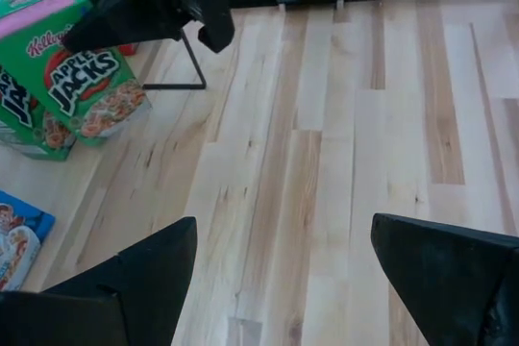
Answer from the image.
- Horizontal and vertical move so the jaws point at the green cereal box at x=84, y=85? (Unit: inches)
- left by 6.2 in / up by 1.5 in
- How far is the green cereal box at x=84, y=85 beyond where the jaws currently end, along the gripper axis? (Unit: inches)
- 7.1 in
